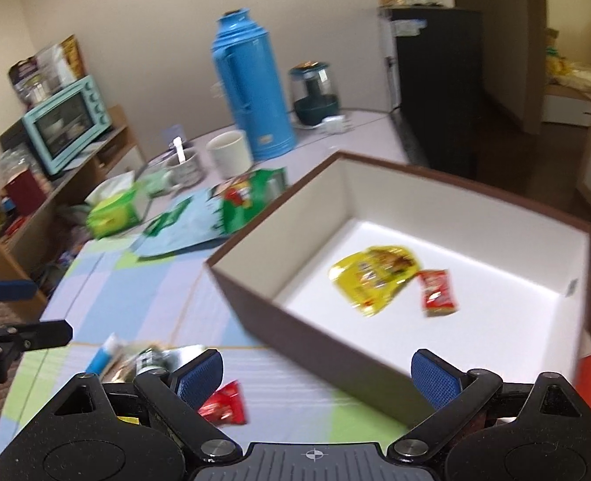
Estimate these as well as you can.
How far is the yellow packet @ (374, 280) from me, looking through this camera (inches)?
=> approximately 15.6 in
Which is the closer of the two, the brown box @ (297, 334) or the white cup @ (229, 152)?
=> the brown box
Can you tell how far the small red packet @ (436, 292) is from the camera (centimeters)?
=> approximately 35.8 cm
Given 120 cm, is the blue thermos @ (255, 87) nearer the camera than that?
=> yep
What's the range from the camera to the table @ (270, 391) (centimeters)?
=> approximately 32.7 cm
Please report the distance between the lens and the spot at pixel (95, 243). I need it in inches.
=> approximately 26.3 in
